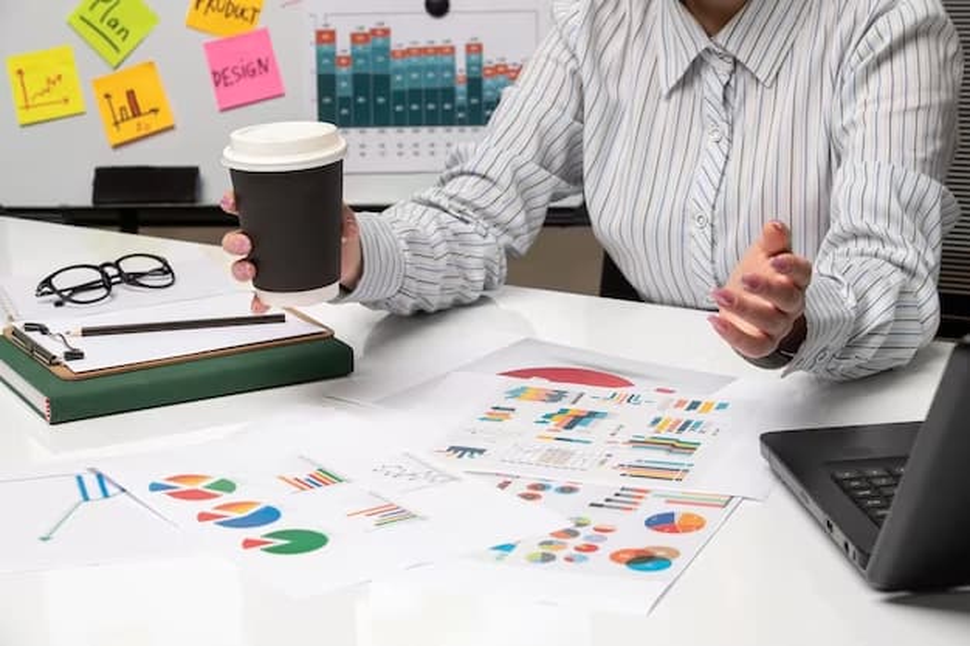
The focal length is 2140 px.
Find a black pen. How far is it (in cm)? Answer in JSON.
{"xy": [177, 326], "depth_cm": 153.0}
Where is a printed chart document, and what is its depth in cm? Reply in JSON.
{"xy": [326, 499], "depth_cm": 126.7}
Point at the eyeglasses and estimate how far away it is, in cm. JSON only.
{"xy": [106, 279], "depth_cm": 164.2}
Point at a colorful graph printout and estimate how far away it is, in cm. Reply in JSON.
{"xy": [597, 437], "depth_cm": 136.3}
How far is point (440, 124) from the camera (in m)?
2.227
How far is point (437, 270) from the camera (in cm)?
161.3
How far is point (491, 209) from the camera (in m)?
1.726
